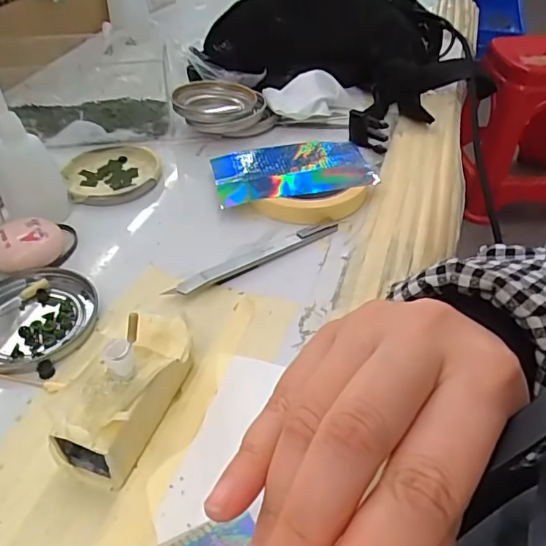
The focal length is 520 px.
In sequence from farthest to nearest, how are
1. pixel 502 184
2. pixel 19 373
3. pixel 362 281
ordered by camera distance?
pixel 502 184 → pixel 362 281 → pixel 19 373

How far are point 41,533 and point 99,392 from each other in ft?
0.206

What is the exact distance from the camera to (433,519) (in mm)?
124

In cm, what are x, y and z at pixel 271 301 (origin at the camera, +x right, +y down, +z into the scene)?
(-0.1, 1.8, 33.1)

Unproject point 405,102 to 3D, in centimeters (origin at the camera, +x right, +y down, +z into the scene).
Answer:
(13.2, -17.0, 51.9)

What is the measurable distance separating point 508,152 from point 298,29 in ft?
4.018

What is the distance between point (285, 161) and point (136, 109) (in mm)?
187

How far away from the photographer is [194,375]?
28.7 centimetres

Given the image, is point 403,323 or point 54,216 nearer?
point 403,323

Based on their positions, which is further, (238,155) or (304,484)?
(238,155)

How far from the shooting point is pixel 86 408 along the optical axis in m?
0.232

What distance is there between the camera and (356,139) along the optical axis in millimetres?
480

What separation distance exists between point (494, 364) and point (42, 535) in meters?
0.200

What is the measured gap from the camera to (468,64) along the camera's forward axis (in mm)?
496

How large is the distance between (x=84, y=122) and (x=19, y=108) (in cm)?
10.5

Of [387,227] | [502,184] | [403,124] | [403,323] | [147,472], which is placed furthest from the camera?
[502,184]

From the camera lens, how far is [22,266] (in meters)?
0.340

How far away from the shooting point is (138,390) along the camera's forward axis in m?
0.242

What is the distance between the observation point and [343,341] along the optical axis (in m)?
0.167

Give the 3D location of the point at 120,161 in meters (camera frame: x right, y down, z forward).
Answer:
(-0.135, -0.099, 0.462)

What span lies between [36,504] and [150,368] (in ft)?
0.253

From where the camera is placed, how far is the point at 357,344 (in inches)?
6.30

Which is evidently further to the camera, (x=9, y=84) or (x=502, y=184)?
(x=502, y=184)
